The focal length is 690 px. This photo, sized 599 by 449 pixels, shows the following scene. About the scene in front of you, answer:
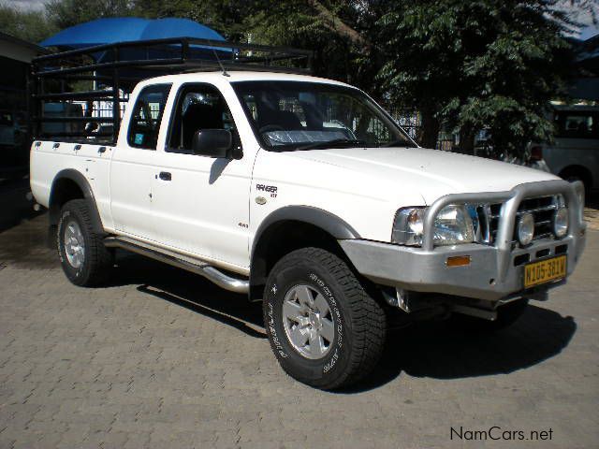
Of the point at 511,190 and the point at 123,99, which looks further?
the point at 123,99

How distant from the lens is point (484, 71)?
380 inches

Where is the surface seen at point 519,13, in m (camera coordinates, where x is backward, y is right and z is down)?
(-9.68, 3.10, -2.97)

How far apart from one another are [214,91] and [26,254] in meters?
4.46

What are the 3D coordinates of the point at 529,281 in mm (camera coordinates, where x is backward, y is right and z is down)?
(-4043, 1350, 333)

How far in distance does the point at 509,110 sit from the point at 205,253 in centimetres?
605

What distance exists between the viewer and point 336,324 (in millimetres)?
4148

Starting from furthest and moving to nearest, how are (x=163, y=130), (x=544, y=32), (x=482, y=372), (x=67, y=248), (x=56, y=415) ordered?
(x=544, y=32) > (x=67, y=248) > (x=163, y=130) > (x=482, y=372) > (x=56, y=415)

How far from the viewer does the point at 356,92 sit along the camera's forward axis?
5.96 meters

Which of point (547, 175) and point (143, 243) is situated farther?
point (143, 243)

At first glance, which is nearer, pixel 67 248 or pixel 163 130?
pixel 163 130

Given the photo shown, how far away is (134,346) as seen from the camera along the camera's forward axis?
5.17 metres

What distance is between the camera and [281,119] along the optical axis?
16.7 ft

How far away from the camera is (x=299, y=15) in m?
11.4

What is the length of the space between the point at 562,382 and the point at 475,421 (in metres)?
0.95

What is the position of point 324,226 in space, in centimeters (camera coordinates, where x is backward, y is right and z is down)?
(-412, 15, 1)

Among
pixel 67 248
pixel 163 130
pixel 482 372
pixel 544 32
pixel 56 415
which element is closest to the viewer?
pixel 56 415

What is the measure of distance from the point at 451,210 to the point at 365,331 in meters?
0.86

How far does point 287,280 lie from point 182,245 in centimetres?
134

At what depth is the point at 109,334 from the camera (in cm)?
545

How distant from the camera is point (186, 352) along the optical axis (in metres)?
5.05

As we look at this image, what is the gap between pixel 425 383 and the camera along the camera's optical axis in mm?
4547

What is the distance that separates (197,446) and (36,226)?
8.04 m
